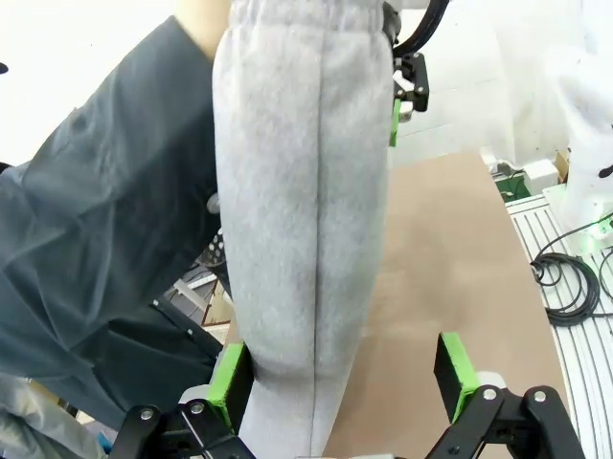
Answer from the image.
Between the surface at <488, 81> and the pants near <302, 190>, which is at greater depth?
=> The surface at <488, 81>
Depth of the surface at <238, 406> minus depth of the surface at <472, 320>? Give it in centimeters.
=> Roughly -37.3 centimetres
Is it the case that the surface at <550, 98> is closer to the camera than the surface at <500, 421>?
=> No
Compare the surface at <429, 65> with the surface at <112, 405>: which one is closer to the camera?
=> The surface at <112, 405>
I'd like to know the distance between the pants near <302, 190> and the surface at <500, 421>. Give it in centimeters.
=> Roughly 9.1 centimetres
